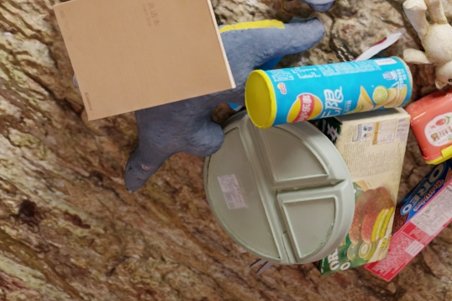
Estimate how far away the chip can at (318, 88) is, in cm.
97.6
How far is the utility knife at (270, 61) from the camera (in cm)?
101.3
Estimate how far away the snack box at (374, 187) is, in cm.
107.2
